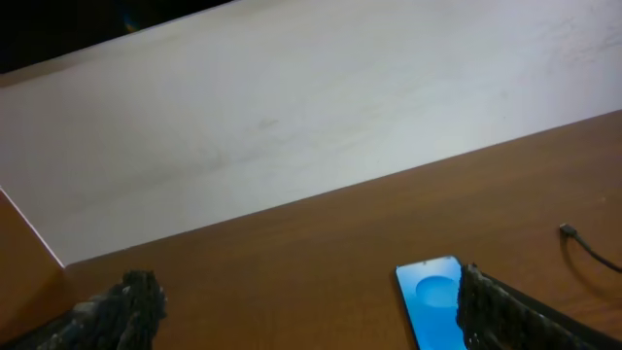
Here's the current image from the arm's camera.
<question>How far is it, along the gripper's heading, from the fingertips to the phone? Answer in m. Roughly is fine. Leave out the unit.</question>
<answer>0.20</answer>
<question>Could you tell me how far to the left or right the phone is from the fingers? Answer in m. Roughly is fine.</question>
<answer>0.13 to the right</answer>
